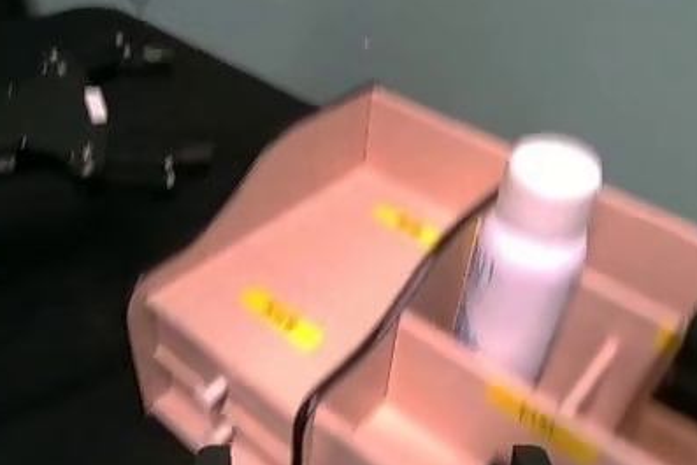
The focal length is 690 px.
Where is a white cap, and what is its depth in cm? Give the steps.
Pixel: (552, 179)
Opposite edges: (505, 172), (594, 199)
Span in the image = √((594 − 505)² + (199 − 172)²) = 93 px
True span ≈ 3.3 cm
Distance from the camera = focal length × true span / span in the image = 690 × 3.3 / 93 = 24.5 cm
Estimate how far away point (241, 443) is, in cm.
35.6
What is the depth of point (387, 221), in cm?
40.1
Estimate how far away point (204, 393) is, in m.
0.326
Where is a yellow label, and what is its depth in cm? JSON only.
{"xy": [302, 334], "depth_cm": 32.9}
